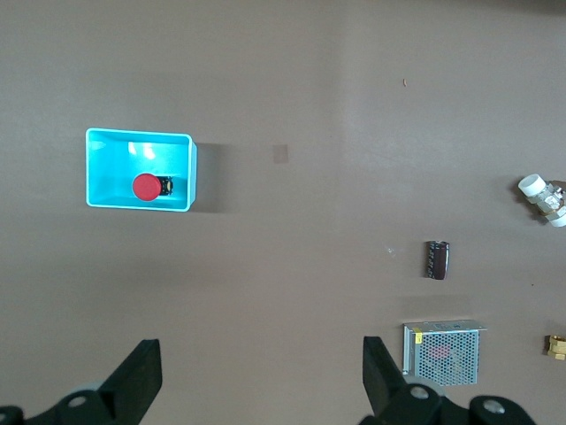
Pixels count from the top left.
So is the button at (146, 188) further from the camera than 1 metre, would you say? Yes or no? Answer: No
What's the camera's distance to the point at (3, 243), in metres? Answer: Looks like 0.548 metres.
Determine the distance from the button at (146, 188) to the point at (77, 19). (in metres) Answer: About 0.289 metres.
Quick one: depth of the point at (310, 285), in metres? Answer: 0.584 metres.
